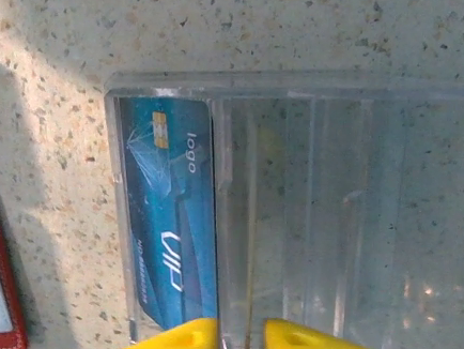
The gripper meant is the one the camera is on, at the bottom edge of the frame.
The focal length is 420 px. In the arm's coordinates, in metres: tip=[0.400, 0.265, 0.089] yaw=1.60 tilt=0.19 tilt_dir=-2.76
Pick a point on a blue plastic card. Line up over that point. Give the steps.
Blue plastic card: at (171, 211)
Where the gripper would land: (251, 221)
Offset right in the image ~ -0.025 m
Offset up in the image ~ 0.014 m
Image right, in the arm's axes = (cos(yaw), sin(yaw)) = (cos(1.60), sin(1.60)) = (-0.029, 1.000)
Image up, in the arm's axes = (-sin(yaw), cos(yaw)) = (-1.000, -0.029)
Move = offset right * image right + offset up * image up = -0.025 * (-0.029, 1.000) + 0.014 * (-1.000, -0.029) = (-0.013, -0.025) m
Target = tip + move = (0.400, 0.265) + (-0.013, -0.025) = (0.387, 0.240) m
Length of the move = sqrt((-0.013)**2 + (-0.025)**2) = 0.028 m
Lined up already (within 0.02 m)? 0.028 >= 0.02, so no
